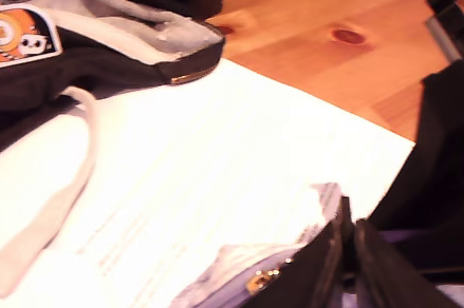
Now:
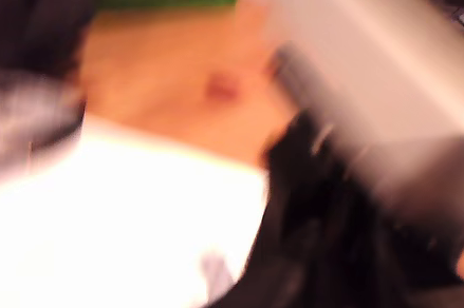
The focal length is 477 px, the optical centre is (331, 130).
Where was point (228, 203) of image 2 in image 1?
[346, 150]
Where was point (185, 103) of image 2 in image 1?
[311, 54]
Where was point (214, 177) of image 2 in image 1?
[333, 125]
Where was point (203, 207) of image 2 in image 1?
[322, 150]
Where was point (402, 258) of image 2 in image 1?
on the gripper
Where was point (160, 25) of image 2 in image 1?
out of view
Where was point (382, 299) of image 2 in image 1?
on the gripper
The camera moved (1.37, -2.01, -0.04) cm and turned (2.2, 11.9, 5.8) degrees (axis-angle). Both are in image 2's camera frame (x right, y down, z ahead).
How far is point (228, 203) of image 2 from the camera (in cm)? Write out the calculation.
Same point in image 1: (346, 150)
Lens distortion: small
Corrected for the turn = (346, 150) rotated by (-2.2, -11.9, -5.8) degrees = (249, 172)
Shift in y = 172 - 203 = -31 px
Pixels from centre = 172 - 130 = 42 px
Depth = (focal length × move down - pixels from centre × move ahead) / shift = (477 × (-2.01) - 42 × (-0.04)) / (-31) = (-958.77 - (-1.68)) / (-31) = -957.09 / (-31) = 30.9 cm
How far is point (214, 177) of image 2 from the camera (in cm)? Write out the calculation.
Same point in image 1: (333, 125)
Lens distortion: small
Corrected for the turn = (333, 125) rotated by (-2.2, -11.9, -5.8) degrees = (233, 148)
Shift in y = 148 - 177 = -29 px
Pixels from centre = 148 - 130 = 18 px
Depth = (focal length × move down - pixels from centre × move ahead) / shift = (477 × (-2.01) - 18 × (-0.04)) / (-29) = (-958.77 - (-0.72)) / (-29) = -958.05 / (-29) = 33.0 cm
